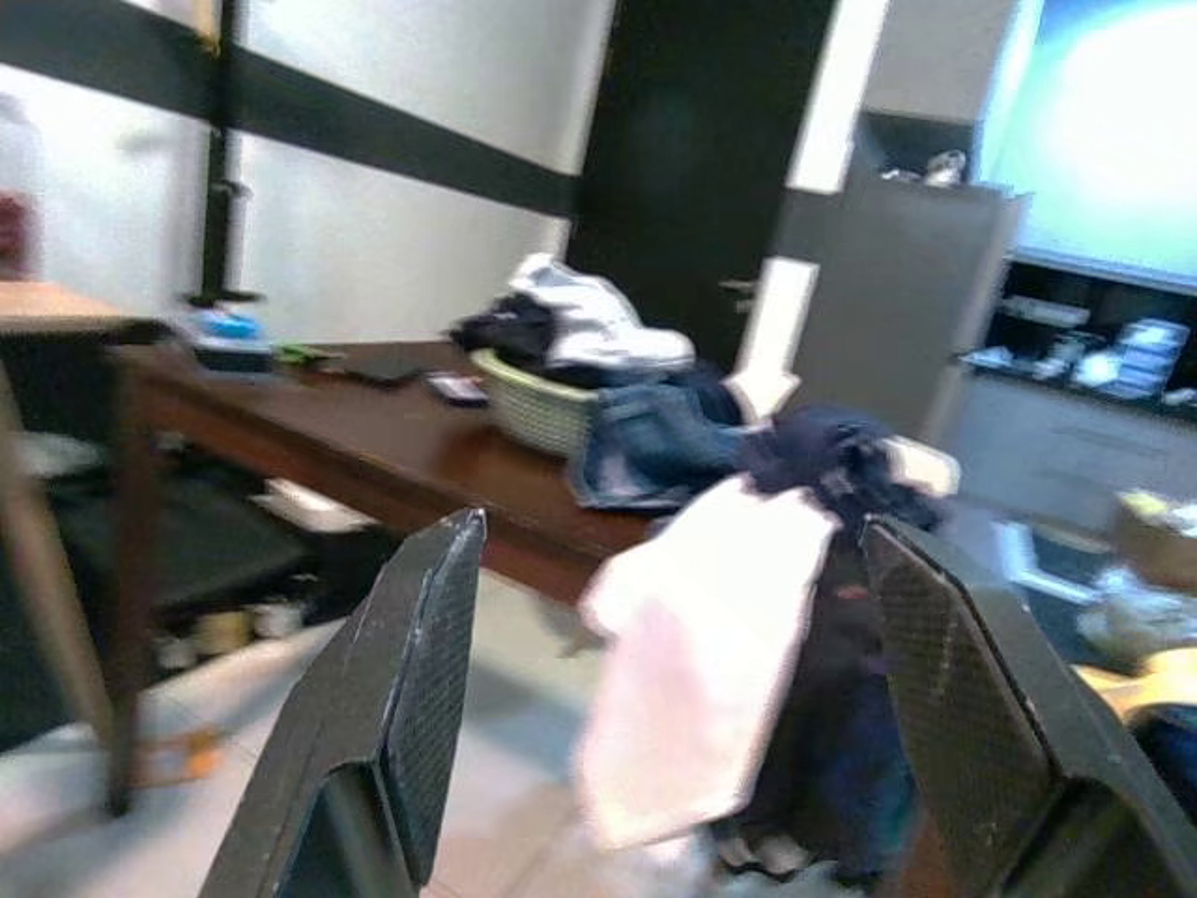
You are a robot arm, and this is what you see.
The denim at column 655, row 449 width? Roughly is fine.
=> Around 0.16 m across.
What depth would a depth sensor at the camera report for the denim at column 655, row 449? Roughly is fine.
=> About 0.75 m.
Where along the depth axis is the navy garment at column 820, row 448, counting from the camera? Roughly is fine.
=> It's roughly 0.69 m from the lens.
